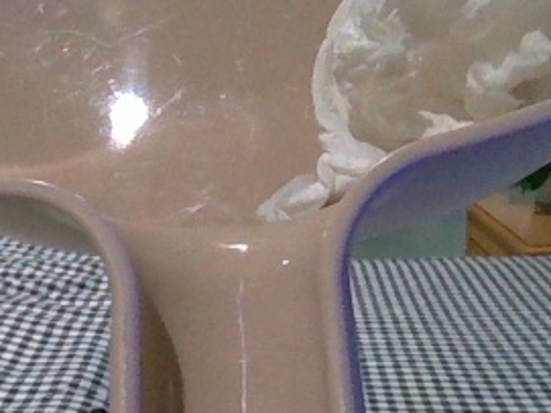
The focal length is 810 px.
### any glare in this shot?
Yes, there's a bright white reflection on the shiny beige surface at the upper left.

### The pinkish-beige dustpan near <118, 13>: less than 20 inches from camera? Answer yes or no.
yes

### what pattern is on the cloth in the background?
small dark and white checks

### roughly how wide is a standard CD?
A standard CD is about 12 cm across.

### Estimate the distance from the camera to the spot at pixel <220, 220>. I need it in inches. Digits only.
5.9

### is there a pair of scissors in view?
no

